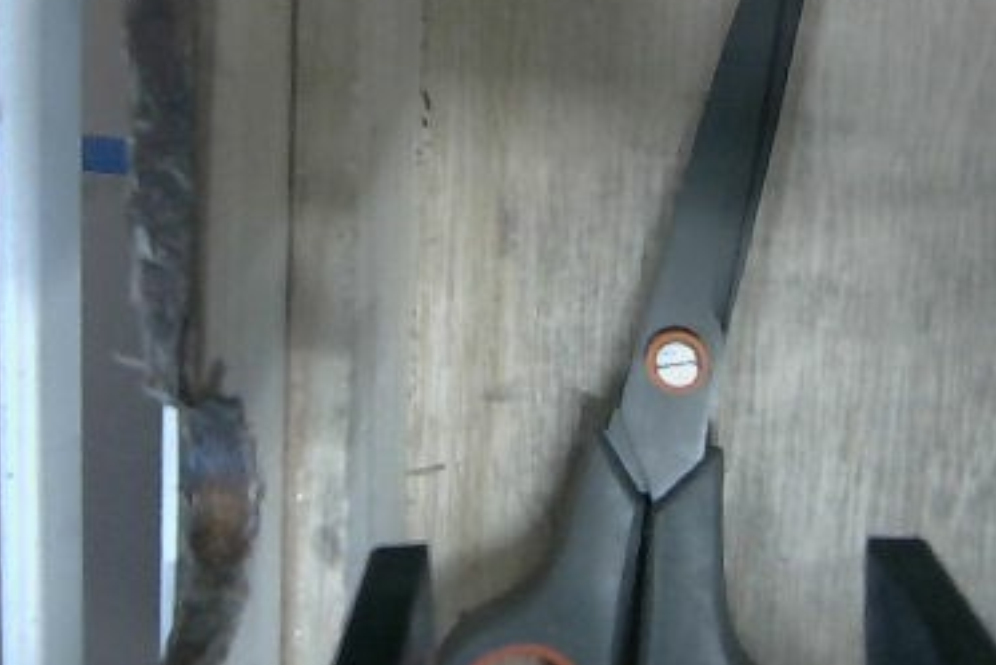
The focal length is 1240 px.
### Can you tell how far the handle at (562, 620) is from the camera (cm)? Use a full sentence.
The image puts the handle at (562, 620) at a depth of 21.6 centimetres.

### Can you tell how far the scissors at (628, 618) is from the camera (cm)? Use a full sentence.
The image puts the scissors at (628, 618) at a depth of 21.7 centimetres.

### How far is the handle at (562, 620) displaced sideways from the gripper fingers (cm)? Use a full sentence.
The arm's lateral step to align the jaws with the handle at (562, 620) is 1.1 centimetres to the left.

### wrist camera: gripper needs up or down to point at the handle at (562, 620)? Use a full sentence.
To face the handle at (562, 620) head-on, the arm should shift in its camera frame down.

